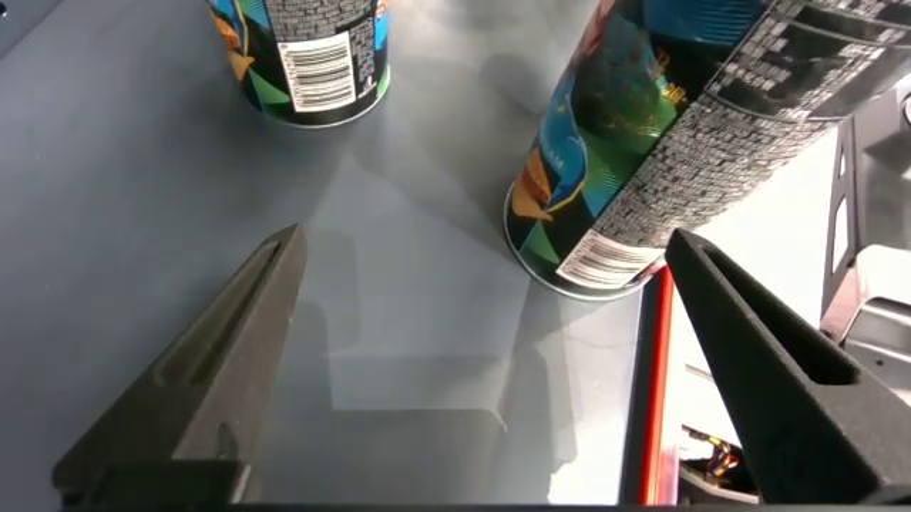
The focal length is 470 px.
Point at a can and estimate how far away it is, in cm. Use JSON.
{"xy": [308, 44], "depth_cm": 16.2}
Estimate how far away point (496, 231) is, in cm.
18.7
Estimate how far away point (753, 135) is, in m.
0.100
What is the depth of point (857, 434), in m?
0.071
